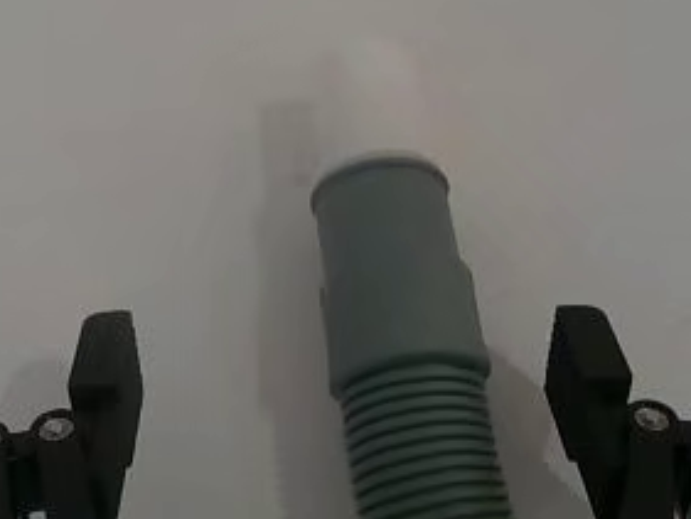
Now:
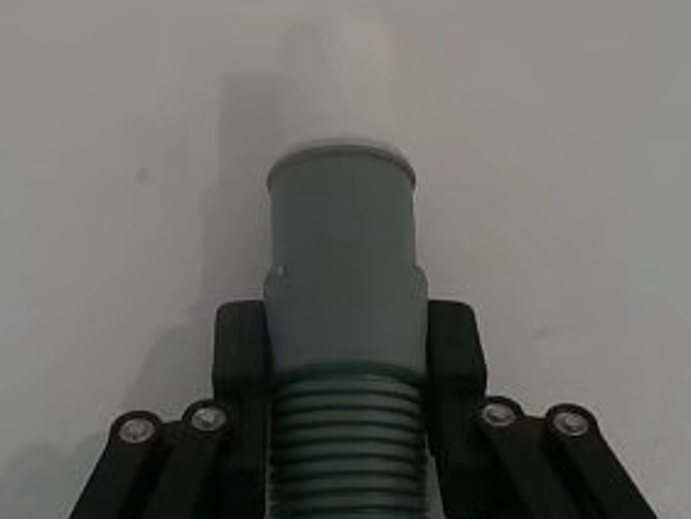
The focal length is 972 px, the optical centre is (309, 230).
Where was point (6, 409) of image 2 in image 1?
[179, 401]
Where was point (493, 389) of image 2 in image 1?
[642, 393]
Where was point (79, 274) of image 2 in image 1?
[243, 280]
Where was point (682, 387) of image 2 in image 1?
out of view
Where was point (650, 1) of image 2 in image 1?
out of view
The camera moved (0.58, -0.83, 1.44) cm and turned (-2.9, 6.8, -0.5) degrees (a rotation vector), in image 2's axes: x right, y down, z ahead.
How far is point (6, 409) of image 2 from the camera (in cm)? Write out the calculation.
Match in image 1: (179, 401)
Lens distortion: small
Without the rotation = (179, 401) rotated by (2.9, -6.8, 0.5) degrees = (59, 352)
Shift in y = 352 - 409 = -57 px
Pixels from centre = 352 - 230 = 122 px
Depth = (focal length * move down - pixels from centre * move ahead) / shift = (972 * (-0.83) - 122 * 1.44) / (-57) = (-806.76 - 175.68) / (-57) = -982.44 / (-57) = 17.2 cm
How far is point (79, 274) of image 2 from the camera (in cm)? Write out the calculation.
Match in image 1: (243, 280)
Lens distortion: small
Without the rotation = (243, 280) rotated by (2.9, -6.8, 0.5) degrees = (126, 230)
Shift in x = 126 - 79 = 47 px
Pixels from centre = 126 - 309 = -183 px
Depth = (focal length * move right - pixels from centre * move ahead) / shift = (972 * 0.58 - (-183) * 1.44) / 47 = (563.76 - (-263.52)) / 47 = 827.28 / 47 = 17.6 cm
